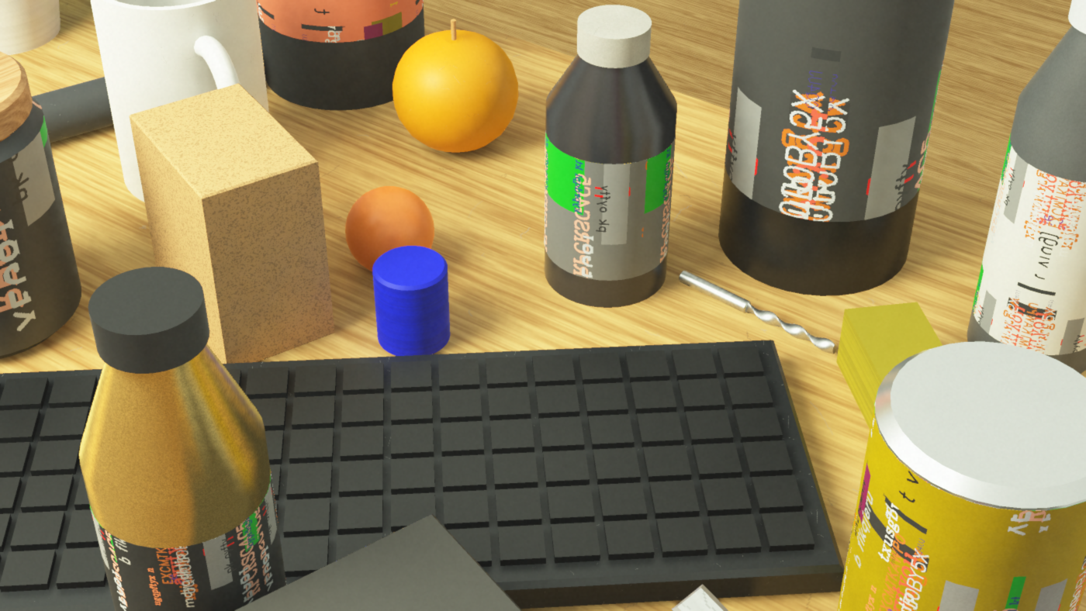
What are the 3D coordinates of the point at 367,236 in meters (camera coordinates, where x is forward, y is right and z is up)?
(0.676, -0.077, 0.030)

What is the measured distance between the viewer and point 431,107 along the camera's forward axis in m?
0.75

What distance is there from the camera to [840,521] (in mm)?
579

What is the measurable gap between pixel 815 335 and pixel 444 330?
0.523ft

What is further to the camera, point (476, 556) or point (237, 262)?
point (237, 262)

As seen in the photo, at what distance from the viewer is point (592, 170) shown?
64.0 cm

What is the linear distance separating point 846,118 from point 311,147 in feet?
0.94

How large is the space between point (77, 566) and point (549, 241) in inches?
9.80

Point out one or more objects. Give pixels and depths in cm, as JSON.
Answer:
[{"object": "cylinder", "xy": [412, 301], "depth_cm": 63.4}, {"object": "bottle", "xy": [174, 456], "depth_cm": 41.8}]

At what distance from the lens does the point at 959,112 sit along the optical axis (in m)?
2.45

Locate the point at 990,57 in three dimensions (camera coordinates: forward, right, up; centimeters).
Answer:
(259.4, 74.8, 41.5)

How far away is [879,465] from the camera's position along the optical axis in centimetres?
46.5

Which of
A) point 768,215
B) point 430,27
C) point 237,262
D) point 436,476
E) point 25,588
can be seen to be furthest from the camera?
point 430,27

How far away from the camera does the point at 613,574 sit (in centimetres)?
53.9

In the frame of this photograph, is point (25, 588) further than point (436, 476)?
No

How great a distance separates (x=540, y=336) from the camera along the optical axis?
2.184ft

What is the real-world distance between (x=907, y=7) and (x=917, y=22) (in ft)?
0.03

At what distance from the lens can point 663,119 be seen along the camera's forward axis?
63.7cm
